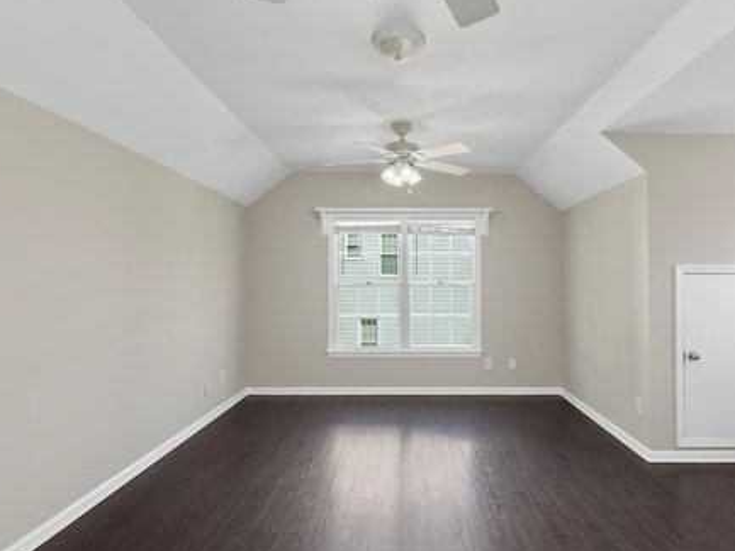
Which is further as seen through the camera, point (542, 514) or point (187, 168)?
point (187, 168)

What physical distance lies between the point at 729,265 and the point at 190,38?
408 centimetres

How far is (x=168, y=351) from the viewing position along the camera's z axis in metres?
4.12

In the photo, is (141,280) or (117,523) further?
(141,280)

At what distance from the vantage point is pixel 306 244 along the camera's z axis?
19.5ft

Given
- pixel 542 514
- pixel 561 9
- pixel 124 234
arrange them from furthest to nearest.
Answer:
pixel 124 234, pixel 542 514, pixel 561 9

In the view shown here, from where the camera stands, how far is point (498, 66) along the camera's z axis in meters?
2.89

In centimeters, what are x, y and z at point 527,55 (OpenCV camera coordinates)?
(95, -130, 272)

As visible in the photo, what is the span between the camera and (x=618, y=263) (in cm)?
416

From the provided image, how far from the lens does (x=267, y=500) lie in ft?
10.3

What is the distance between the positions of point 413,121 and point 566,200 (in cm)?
245

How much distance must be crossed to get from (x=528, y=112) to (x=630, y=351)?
2.22m

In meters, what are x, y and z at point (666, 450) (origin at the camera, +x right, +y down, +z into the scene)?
(2.37, 1.38, 3.58)

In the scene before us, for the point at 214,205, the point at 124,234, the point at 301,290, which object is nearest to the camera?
the point at 124,234

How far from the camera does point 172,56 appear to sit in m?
2.89

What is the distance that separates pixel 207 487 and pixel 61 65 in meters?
2.70

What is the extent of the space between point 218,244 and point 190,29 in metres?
2.80

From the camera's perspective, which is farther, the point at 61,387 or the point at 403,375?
the point at 403,375

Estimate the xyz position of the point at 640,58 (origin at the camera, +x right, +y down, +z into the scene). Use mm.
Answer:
(1613, -1281, 2652)

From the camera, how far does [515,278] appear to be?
577cm

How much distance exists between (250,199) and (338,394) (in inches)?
102

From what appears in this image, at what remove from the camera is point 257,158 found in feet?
16.1

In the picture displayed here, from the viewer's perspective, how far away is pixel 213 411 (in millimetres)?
5051
